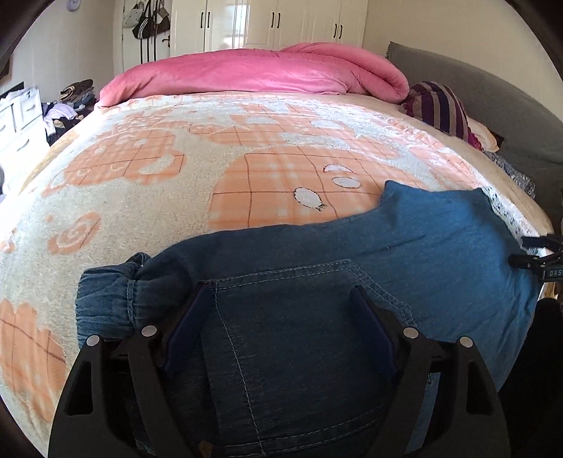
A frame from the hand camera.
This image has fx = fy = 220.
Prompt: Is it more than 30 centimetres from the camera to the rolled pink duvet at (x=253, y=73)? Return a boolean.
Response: True

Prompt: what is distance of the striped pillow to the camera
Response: Relative to the camera, the striped pillow sits at a depth of 73.6 centimetres.

